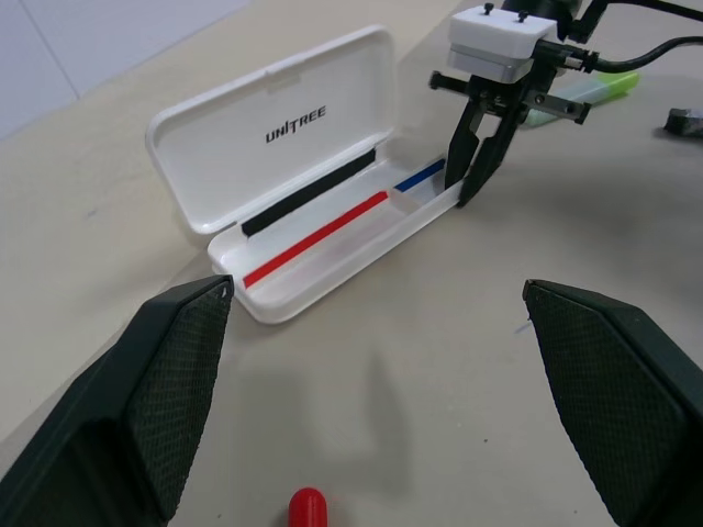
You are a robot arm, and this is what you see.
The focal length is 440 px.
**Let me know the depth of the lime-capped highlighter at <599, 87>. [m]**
Maybe 0.370m.

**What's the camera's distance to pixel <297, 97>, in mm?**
Around 272mm.

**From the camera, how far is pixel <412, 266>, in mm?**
Depth: 272mm.

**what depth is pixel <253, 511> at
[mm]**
Maybe 183mm.

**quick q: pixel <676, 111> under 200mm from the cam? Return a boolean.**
false

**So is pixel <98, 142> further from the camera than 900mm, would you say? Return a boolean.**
false

